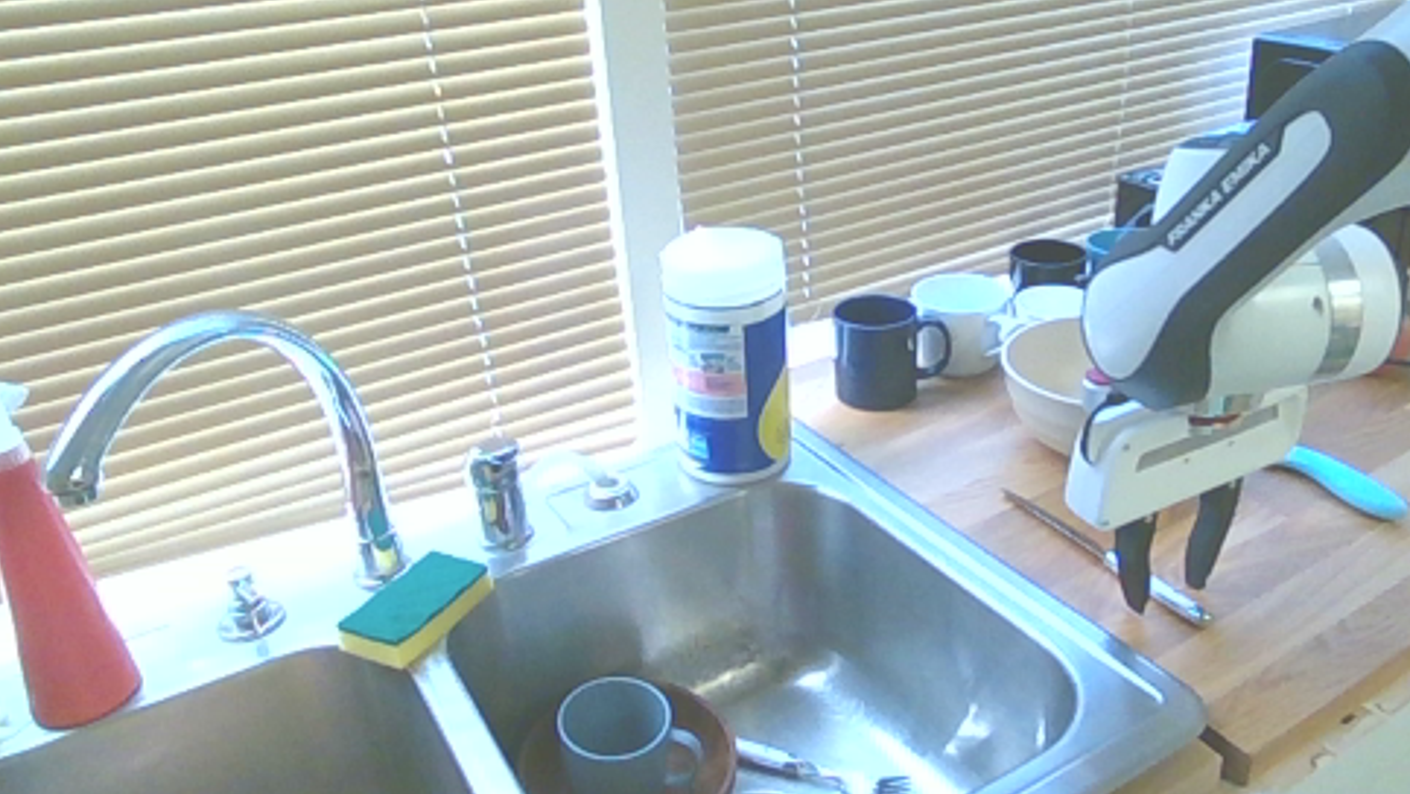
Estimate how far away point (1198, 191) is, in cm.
58.2
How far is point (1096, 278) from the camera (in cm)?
65.9
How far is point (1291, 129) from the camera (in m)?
0.525
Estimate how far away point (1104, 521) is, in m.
0.767
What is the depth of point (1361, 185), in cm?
50.1
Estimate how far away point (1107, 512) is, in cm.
76.5
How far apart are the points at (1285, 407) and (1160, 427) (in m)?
0.125
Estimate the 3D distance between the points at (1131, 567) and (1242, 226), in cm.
35.0
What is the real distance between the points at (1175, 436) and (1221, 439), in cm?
5.1
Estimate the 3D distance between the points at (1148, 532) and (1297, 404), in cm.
14.2
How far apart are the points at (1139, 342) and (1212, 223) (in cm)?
8.2
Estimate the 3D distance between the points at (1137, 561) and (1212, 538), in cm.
7.7
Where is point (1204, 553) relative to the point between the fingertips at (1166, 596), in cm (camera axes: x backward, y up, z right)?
0.3, 3.3, 2.7
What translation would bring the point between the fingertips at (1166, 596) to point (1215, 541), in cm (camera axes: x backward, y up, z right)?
1.2, 4.4, 3.2
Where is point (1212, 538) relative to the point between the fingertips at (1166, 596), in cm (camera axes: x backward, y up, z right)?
1.4, 4.6, 3.0
